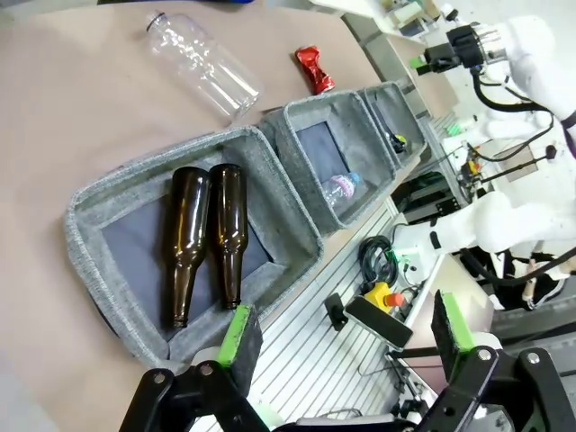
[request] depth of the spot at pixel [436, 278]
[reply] I'd estimate 40.3 in.
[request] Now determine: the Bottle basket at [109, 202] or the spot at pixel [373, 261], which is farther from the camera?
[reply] The spot at pixel [373, 261] is deeper.
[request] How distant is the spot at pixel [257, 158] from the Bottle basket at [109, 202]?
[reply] Roughly 8.5 in.
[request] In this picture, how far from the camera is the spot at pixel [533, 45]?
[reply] Somewhere near 17.9 in.
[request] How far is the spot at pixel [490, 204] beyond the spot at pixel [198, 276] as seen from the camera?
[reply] 15.9 in, approximately.
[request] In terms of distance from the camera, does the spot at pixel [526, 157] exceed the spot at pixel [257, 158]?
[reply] yes
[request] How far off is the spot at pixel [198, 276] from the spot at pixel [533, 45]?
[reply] About 29.6 in, straight-line.
